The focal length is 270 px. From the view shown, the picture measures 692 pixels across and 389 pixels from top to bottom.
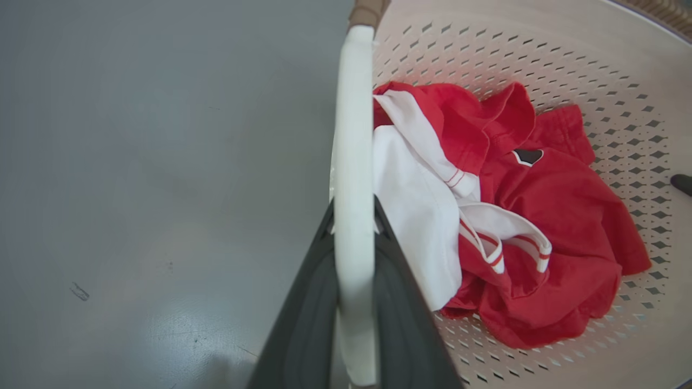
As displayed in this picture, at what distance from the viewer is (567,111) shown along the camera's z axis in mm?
201

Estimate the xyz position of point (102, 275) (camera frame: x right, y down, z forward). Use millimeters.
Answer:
(-171, 63, 181)

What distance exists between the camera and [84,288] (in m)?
0.179

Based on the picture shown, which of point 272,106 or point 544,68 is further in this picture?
point 272,106

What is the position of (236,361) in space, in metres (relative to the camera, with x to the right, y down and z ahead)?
(-0.089, 0.144, 0.214)

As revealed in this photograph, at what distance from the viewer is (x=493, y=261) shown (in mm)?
145

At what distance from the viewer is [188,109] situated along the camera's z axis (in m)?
0.201

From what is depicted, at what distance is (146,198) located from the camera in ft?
0.629

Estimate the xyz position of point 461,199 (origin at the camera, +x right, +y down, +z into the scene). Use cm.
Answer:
(7.1, 0.8, 16.0)

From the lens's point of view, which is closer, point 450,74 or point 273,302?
point 450,74

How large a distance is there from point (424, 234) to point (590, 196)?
0.488 feet

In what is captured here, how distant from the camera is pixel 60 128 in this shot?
17.5cm

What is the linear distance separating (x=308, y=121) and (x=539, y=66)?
0.174 metres

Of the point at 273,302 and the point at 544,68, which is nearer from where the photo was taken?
the point at 544,68

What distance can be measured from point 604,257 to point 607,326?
5.0cm

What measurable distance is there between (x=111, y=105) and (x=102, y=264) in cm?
11.4

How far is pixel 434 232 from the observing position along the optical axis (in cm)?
14.3

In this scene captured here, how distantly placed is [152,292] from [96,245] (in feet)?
0.167

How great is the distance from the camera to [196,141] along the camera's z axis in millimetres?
203

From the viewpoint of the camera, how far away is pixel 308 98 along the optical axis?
0.233m

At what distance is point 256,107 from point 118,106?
0.318 feet
